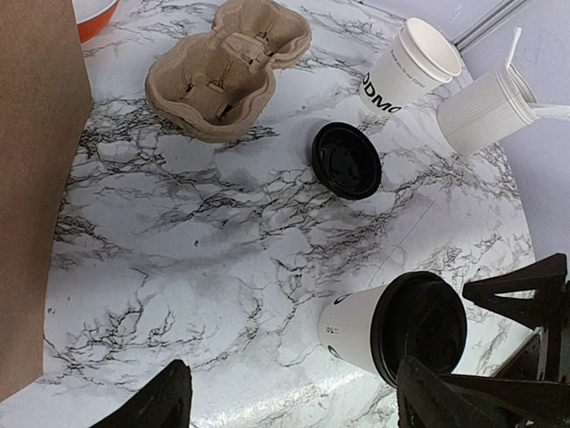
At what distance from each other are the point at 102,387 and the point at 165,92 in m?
0.258

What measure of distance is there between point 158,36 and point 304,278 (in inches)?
12.67

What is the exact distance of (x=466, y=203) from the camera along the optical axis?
1.390 feet

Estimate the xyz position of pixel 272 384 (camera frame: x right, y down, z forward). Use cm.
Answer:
(-1.6, 14.9, 24.4)

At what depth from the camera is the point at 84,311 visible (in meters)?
0.199

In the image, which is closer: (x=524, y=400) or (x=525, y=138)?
(x=524, y=400)

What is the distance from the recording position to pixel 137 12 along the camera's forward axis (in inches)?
11.16

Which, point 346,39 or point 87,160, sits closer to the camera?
point 87,160

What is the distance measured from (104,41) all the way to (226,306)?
1.057 ft

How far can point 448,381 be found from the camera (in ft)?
0.463

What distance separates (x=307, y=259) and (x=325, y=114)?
178 mm

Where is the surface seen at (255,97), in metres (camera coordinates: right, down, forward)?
(-0.031, -0.107, 0.248)

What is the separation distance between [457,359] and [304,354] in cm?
13.9

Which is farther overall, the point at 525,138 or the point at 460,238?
the point at 525,138

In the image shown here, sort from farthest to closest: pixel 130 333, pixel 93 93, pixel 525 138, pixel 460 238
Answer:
pixel 525 138, pixel 460 238, pixel 93 93, pixel 130 333

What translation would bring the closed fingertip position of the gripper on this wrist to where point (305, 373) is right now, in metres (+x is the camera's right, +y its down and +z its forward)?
(0.012, 0.091, 0.166)

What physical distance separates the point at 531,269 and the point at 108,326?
31.7cm

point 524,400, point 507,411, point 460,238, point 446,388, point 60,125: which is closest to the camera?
point 446,388

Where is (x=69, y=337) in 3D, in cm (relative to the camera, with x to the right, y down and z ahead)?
(-18.2, 9.6, 18.8)

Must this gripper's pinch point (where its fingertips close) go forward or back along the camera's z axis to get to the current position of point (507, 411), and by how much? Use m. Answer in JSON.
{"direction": "forward", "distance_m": 0.033}

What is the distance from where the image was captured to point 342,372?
0.895 feet

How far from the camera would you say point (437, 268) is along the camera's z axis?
0.360 metres

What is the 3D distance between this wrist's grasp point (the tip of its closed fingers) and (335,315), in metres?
0.159

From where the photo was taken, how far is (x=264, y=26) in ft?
1.033

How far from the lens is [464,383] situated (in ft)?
0.437

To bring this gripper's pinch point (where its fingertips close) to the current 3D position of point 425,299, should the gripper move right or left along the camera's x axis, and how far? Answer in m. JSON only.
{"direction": "right", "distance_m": 0.088}

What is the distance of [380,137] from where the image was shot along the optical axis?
37.8 centimetres
